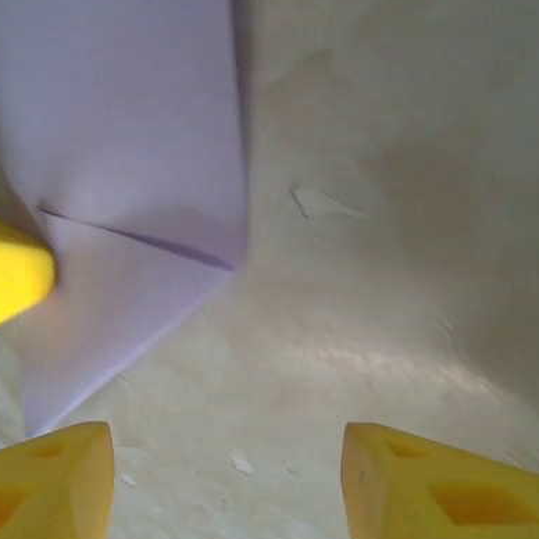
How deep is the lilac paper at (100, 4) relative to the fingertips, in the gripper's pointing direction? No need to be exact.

83 millimeters

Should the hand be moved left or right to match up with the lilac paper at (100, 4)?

Left

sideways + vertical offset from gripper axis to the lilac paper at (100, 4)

32 millimeters to the left; 67 millimeters up

